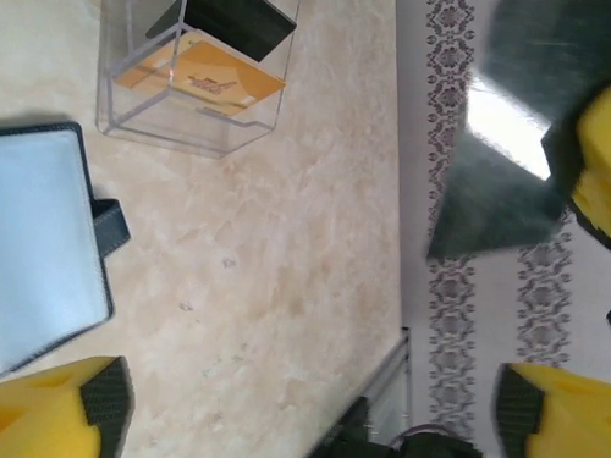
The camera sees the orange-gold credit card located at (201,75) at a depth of 267 mm.
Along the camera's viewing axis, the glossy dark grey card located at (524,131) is 147 mm out.
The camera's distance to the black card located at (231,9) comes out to 260 mm.
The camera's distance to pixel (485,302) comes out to 736 mm.
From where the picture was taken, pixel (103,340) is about 258 mm away.
